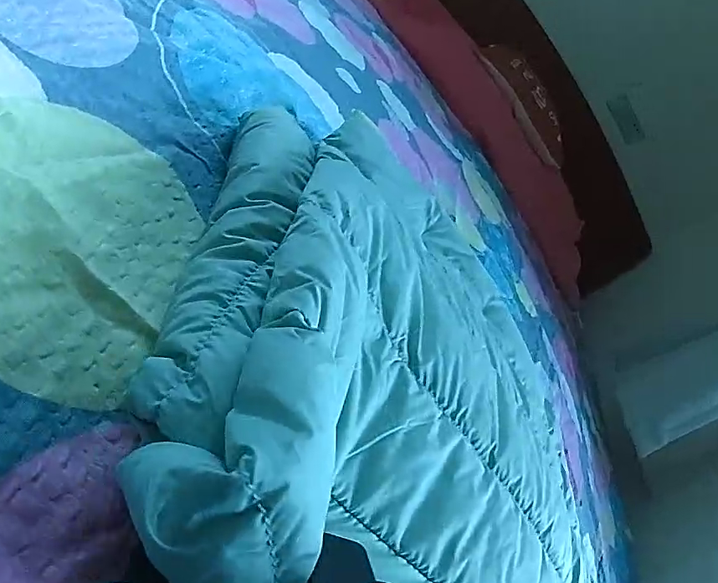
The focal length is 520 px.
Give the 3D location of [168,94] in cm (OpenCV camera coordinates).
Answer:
(-7.3, -8.3, 19.1)

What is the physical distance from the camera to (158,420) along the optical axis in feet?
0.36

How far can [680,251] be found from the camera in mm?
1655

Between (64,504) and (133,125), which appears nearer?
(64,504)

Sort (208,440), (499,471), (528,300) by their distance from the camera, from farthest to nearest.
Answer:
(528,300) → (499,471) → (208,440)

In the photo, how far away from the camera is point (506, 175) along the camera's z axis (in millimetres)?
1226

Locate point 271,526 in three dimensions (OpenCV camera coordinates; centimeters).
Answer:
(-1.5, 4.2, 8.6)

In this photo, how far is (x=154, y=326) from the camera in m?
0.13

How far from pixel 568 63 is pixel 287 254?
1.76 meters

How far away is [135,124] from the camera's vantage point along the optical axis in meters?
0.16

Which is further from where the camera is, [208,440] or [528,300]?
[528,300]

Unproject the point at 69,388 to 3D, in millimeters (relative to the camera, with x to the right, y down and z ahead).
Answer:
(-65, 21, 102)

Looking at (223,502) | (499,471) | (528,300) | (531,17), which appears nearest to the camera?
(223,502)

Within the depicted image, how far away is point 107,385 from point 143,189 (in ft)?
0.23

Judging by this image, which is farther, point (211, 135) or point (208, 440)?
point (211, 135)

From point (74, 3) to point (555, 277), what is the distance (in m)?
1.30

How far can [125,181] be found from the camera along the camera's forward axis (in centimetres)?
14.8

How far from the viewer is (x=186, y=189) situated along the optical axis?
0.567 feet

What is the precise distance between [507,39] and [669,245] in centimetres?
93.9

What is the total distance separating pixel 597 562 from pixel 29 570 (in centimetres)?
68.4

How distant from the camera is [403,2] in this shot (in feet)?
4.12

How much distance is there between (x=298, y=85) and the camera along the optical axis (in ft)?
1.09

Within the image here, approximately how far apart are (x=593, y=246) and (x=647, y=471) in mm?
956
